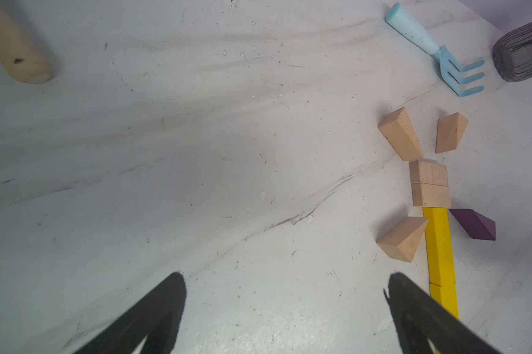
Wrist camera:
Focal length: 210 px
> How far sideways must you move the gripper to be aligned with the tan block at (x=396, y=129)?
Close to 13.7 cm to the right.
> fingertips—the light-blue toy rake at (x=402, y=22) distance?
Close to 38.2 cm.
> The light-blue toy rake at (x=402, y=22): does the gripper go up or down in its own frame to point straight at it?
The gripper should go up.
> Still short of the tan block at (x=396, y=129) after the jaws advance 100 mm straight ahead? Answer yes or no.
yes
